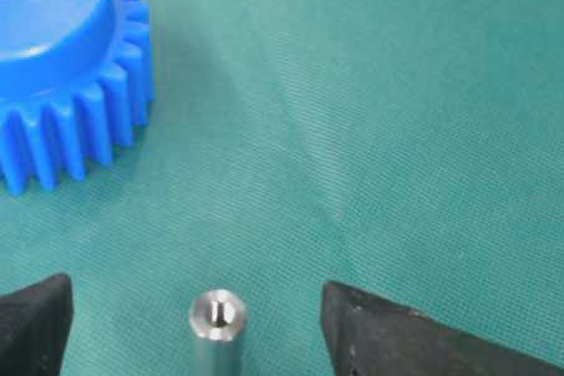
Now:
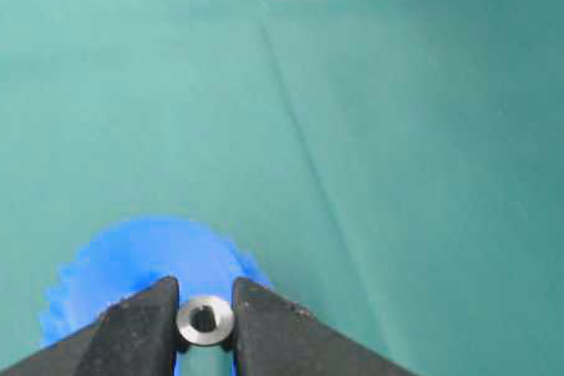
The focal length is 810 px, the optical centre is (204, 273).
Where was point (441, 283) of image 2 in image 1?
[336, 11]
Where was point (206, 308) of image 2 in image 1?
moved
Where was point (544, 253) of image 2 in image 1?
out of view
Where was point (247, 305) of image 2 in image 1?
on the gripper
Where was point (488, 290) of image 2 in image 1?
[387, 16]
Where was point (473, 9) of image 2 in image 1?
out of view
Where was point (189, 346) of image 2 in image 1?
moved
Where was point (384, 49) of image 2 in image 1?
out of view
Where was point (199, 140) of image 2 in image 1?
out of view
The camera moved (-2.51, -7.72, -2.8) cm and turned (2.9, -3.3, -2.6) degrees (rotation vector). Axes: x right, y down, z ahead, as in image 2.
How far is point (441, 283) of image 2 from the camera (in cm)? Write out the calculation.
Match in image 1: (336, 11)
Lens distortion: small
Without the rotation = (336, 11) rotated by (-2.9, 3.3, 2.6) degrees = (393, 60)
Disparity in y = 60 - 283 = -223 px
Pixels from centre = 60 - 273 = -213 px
Depth = (focal length * move down - pixels from centre * move ahead) / disparity = (810 * (-7.72) - (-213) * (-2.8)) / (-223) = (-6253.2 - 596.4) / (-223) = -6849.6 / (-223) = 30.7 cm
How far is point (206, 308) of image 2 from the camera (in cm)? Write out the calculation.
Match in image 1: it moved, so can't triangulate
Depth ≈ 14.0 cm
